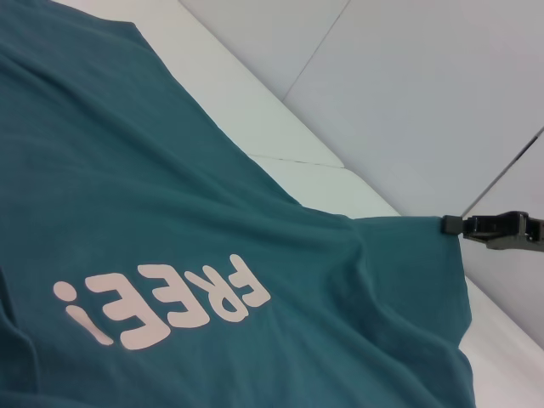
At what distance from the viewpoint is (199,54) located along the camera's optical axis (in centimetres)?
85.9

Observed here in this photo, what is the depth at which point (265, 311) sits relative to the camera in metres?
0.38

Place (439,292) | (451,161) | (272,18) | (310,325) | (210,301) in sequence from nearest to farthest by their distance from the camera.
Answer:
(210,301), (310,325), (439,292), (451,161), (272,18)

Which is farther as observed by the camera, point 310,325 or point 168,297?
point 310,325

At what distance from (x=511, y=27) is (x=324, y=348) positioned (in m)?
0.59

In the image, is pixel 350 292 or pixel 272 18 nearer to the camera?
pixel 350 292

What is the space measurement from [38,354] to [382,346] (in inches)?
11.06

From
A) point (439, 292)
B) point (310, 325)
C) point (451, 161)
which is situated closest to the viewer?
point (310, 325)

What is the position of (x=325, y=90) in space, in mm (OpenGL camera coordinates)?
(105, 206, -913)

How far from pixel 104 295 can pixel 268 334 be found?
0.12 metres

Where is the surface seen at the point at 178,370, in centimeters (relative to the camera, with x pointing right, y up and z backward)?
(-4.8, -8.9, -28.5)

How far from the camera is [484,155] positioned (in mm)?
767

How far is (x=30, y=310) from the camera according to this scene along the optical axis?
25.6 centimetres

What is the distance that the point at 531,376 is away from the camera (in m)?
0.61

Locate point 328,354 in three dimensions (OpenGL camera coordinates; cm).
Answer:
(4.6, -10.9, -38.6)

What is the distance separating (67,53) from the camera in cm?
52.4

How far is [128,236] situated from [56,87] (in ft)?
0.57

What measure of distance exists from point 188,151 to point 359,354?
25.6 centimetres

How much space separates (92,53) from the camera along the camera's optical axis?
0.56 meters

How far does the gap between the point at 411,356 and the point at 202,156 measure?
0.902ft

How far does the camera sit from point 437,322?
45.9 cm

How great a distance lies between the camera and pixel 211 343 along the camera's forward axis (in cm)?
31.9

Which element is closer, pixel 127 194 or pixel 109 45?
pixel 127 194
